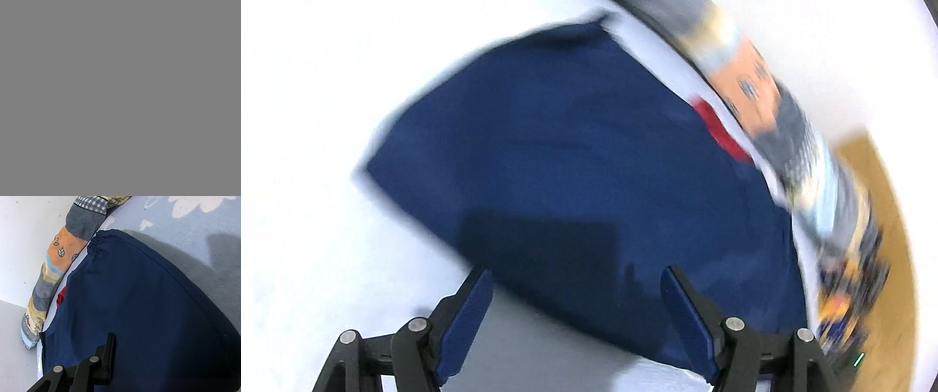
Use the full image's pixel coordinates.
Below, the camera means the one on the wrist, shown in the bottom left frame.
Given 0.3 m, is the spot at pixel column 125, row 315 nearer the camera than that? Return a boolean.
true
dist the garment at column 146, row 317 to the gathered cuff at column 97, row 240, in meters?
0.198 m
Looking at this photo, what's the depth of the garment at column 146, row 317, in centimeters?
11.2 cm
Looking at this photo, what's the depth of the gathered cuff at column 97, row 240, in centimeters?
23.5 cm
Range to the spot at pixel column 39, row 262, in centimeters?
85.6 cm
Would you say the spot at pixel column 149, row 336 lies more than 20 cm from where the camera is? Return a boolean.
false
